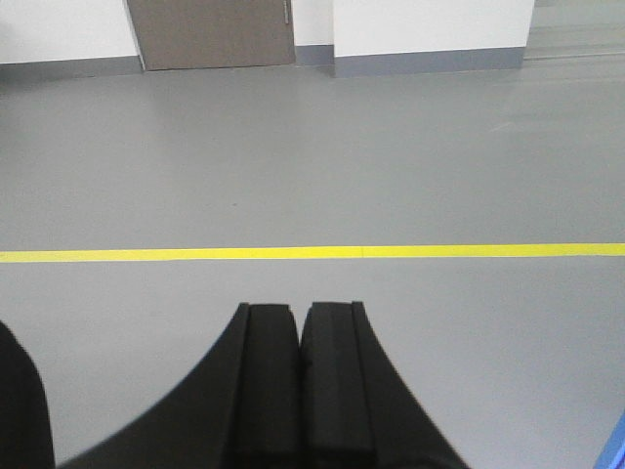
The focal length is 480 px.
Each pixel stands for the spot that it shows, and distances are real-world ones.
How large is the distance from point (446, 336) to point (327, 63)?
199.9 cm

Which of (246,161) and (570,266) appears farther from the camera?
(246,161)

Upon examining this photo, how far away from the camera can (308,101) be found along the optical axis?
94.09 inches

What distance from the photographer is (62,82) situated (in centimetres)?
295.8

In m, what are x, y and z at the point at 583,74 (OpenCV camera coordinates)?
(1.343, -0.660, 2.323)

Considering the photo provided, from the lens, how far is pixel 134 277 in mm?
1448

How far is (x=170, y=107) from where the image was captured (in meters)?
2.491

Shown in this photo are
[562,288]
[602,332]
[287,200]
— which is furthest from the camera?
[287,200]

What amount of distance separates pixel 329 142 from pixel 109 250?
0.961 meters

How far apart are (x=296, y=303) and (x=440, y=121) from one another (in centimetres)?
118.2

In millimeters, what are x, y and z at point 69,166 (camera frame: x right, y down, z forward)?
(-985, -198, 2068)

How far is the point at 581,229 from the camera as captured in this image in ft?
4.717

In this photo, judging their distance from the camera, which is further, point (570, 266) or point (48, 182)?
point (48, 182)

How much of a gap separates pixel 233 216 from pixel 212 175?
30.6cm

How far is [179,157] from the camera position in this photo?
80.50 inches

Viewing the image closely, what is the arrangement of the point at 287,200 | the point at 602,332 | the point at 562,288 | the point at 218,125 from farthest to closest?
the point at 218,125 > the point at 287,200 > the point at 562,288 > the point at 602,332

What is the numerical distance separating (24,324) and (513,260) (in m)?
1.359

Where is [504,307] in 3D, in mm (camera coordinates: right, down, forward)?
(510, 237, 1223)

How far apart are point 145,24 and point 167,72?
283 mm

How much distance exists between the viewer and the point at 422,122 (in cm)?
208.5

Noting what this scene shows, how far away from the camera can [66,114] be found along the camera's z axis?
2.546m

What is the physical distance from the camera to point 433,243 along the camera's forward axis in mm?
1446

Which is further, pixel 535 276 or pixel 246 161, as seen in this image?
pixel 246 161
